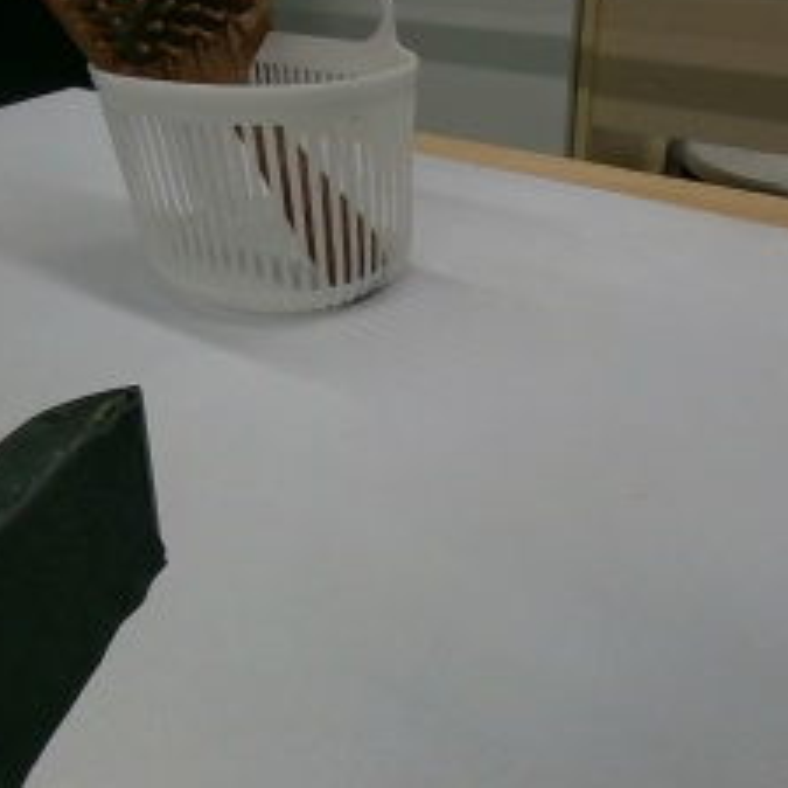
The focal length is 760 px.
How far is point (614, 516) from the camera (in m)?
0.222
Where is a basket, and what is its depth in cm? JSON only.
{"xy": [264, 176], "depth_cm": 28.8}
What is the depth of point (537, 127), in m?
1.520
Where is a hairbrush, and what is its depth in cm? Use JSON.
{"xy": [152, 5], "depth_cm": 29.3}
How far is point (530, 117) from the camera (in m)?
1.517
